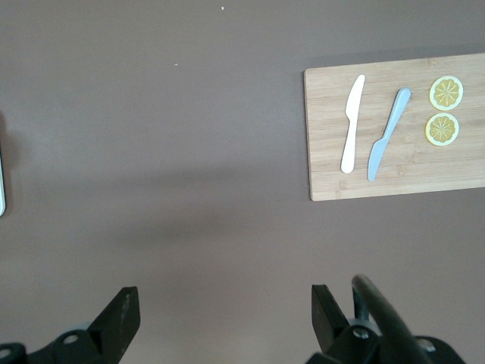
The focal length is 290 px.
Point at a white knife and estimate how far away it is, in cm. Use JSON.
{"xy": [352, 106], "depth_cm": 51.7}
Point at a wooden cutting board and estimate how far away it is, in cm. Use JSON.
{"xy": [414, 166], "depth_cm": 53.3}
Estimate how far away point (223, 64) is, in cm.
52.4
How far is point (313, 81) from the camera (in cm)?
51.4
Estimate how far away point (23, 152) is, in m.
0.551
